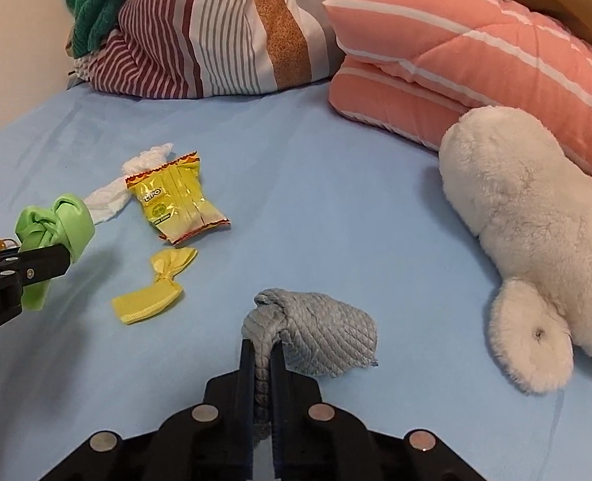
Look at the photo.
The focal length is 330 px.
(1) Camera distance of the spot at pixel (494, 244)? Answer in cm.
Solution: around 20.8 centimetres
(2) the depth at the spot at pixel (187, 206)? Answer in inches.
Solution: around 9.1 inches
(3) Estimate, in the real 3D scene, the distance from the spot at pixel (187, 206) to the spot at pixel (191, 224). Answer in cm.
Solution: around 1.4 centimetres
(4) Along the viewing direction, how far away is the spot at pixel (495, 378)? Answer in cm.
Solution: around 16.5 centimetres
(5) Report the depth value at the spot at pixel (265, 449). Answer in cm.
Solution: around 13.9 centimetres
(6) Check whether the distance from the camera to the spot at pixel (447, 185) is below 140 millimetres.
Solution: no
